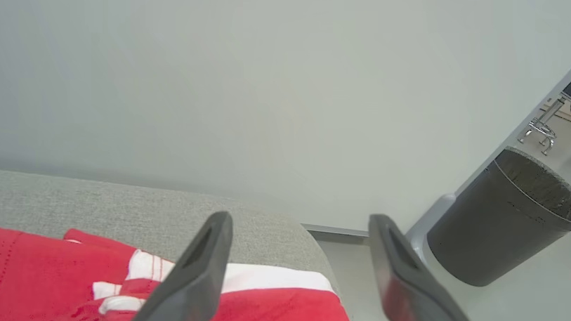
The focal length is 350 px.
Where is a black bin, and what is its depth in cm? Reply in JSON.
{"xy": [506, 225], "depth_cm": 83.3}
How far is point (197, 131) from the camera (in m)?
0.574
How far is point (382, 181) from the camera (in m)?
0.758
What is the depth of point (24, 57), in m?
0.438
